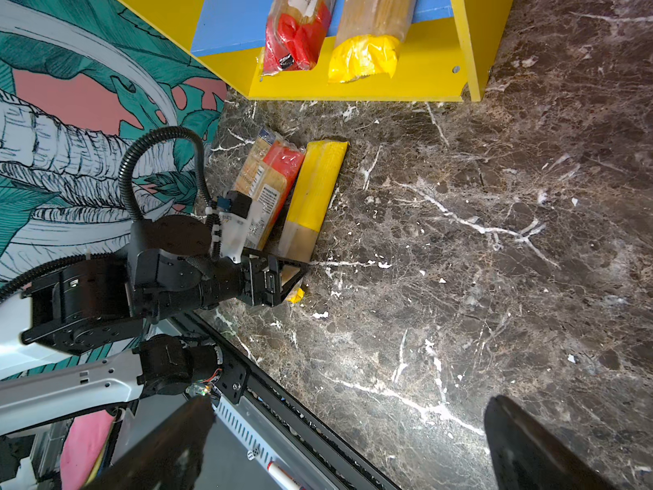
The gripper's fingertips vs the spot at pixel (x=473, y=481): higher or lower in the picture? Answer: Higher
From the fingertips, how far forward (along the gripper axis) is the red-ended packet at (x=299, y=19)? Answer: About 320 millimetres
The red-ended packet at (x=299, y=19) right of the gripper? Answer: No
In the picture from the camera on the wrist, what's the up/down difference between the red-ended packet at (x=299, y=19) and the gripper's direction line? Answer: Up 168 millimetres
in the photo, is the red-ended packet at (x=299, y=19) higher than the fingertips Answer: Yes
